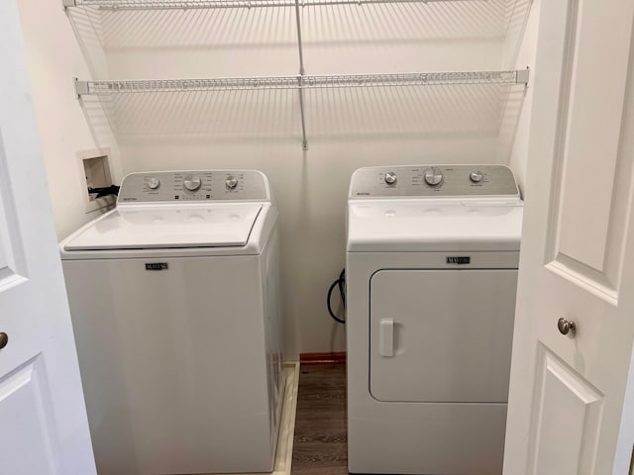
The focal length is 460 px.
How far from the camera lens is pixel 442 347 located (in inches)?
64.1

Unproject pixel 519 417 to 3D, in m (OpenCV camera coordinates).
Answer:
(0.48, 0.43, 1.09)

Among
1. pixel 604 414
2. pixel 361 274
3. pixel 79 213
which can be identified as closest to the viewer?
pixel 604 414

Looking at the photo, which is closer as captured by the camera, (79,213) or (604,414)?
(604,414)

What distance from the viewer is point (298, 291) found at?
98.9 inches

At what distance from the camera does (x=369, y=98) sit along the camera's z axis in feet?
7.41

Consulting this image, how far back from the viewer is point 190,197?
2096 millimetres

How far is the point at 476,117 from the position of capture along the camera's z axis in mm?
2246

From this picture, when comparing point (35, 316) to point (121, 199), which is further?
point (121, 199)

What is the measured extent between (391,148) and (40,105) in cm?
154

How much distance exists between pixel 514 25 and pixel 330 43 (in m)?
0.83

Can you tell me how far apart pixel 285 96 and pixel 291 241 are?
743 millimetres

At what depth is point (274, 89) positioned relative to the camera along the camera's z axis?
2.24m

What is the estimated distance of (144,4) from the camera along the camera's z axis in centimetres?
203

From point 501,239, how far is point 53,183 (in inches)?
65.5

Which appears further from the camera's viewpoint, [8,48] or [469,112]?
[469,112]

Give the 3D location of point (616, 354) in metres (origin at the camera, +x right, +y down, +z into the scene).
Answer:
(0.48, 0.19, 0.73)

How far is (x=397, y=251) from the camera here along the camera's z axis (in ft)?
5.05

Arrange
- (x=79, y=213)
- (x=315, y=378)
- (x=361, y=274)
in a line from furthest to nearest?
(x=315, y=378) > (x=79, y=213) > (x=361, y=274)

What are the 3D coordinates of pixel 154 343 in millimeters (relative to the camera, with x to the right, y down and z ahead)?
(-575, 375, 1612)

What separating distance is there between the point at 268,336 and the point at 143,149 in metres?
1.21

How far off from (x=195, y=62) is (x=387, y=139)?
1.01 meters

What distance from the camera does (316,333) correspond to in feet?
8.45
